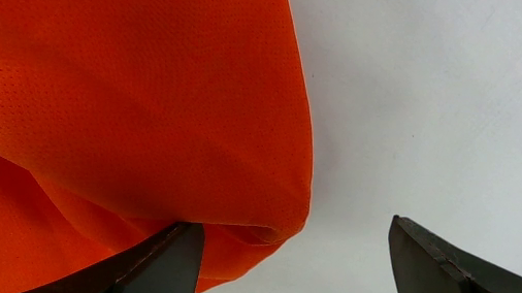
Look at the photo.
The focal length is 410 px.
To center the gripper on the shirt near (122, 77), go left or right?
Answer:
left
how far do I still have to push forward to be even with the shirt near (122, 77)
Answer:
2.0 cm
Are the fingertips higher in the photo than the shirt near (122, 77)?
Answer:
no
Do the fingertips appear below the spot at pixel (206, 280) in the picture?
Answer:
no
